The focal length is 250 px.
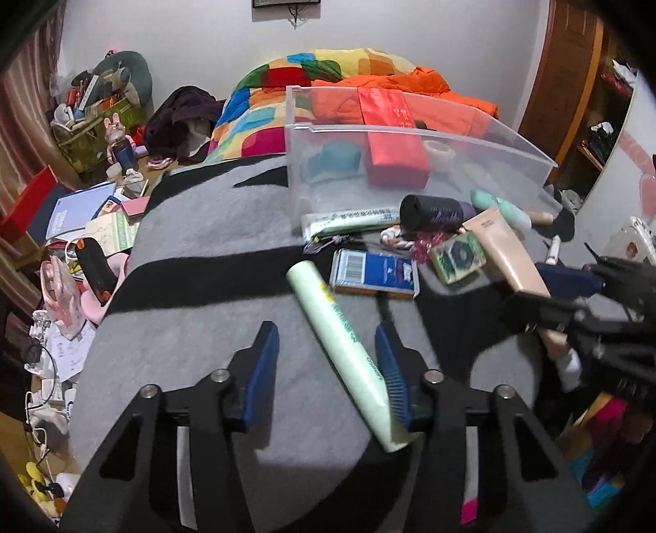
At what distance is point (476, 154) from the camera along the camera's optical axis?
0.499 ft

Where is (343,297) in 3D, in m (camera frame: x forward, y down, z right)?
(0.142, 0.019, 0.009)

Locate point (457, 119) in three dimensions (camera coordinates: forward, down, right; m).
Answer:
(0.271, -0.199, 0.178)

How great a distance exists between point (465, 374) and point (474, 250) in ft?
0.27

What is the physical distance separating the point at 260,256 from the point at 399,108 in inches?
8.50

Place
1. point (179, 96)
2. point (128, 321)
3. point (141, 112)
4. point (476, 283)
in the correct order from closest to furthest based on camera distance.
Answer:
point (128, 321) → point (476, 283) → point (179, 96) → point (141, 112)

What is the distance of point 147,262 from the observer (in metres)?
0.14

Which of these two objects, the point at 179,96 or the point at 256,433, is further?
the point at 179,96

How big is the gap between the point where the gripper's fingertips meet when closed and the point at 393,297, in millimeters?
43

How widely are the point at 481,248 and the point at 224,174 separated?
24.1cm

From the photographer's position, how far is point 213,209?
190 mm

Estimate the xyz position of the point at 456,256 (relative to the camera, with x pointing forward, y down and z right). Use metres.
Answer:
(0.145, -0.006, 0.081)

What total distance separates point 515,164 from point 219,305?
0.25 m

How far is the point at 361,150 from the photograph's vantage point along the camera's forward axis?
0.15m

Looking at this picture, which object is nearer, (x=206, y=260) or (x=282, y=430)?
(x=282, y=430)

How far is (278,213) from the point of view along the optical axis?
188mm

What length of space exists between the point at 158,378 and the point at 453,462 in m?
0.13

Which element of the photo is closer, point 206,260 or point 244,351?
point 244,351

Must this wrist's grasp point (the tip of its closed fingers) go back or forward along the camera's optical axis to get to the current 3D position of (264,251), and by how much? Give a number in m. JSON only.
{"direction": "forward", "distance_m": 0.032}

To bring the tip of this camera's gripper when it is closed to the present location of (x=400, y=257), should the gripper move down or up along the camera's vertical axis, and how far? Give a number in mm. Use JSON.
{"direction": "up", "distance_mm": 39}

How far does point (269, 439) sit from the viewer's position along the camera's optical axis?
3.53 inches

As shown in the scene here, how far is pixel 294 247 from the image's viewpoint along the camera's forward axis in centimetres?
16.6

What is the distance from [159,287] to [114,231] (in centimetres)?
55.0

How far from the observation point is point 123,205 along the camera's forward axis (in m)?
0.49

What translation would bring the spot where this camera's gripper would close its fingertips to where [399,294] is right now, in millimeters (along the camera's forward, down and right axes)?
(8, -18, 41)

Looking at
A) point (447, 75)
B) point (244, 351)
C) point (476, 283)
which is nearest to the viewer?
point (244, 351)

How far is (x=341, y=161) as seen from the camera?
150mm
